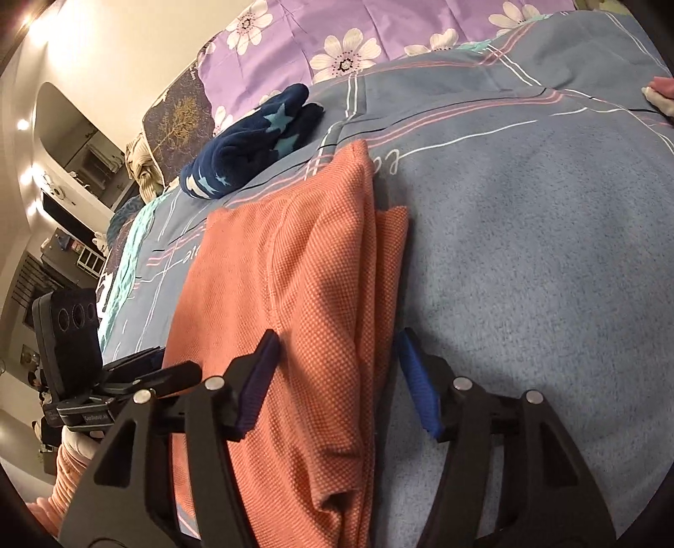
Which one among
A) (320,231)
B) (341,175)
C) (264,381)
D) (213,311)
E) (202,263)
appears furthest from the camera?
(202,263)

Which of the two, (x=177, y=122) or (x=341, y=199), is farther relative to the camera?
(x=177, y=122)

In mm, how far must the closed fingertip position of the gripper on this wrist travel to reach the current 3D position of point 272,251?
70

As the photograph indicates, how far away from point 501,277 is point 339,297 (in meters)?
0.07

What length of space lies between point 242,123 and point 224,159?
0.248 ft

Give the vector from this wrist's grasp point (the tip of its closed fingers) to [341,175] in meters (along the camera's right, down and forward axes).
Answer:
(0.001, -0.091, 0.017)

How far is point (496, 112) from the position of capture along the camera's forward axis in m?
0.15

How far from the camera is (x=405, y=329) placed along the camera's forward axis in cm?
10.3

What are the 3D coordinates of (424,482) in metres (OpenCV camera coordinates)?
(0.034, 0.083, 0.070)

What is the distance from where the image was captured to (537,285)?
8.3 cm

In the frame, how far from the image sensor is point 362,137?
227mm

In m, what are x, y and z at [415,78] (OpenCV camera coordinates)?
(0.136, -0.331, 0.349)

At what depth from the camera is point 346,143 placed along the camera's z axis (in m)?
0.23

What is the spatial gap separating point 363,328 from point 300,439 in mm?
50

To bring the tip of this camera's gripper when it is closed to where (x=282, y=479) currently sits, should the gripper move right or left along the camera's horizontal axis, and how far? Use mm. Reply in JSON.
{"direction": "left", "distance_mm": 23}

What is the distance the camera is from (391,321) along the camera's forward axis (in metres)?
0.11

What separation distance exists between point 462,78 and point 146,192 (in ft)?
4.84

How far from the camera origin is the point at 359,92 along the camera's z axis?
0.38 m

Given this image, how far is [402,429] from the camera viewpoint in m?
0.09

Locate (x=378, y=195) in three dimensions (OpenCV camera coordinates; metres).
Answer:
(0.027, -0.048, 0.166)

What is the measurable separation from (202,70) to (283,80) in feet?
1.51

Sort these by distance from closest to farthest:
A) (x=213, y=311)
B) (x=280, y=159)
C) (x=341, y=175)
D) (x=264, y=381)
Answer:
(x=264, y=381) < (x=341, y=175) < (x=213, y=311) < (x=280, y=159)

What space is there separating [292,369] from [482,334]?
77 millimetres

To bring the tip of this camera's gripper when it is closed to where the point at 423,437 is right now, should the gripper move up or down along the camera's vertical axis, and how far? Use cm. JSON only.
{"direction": "down", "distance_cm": 3.0}

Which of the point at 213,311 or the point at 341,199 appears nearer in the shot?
the point at 341,199

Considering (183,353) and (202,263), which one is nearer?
(183,353)

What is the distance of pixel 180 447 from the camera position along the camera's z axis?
0.12m
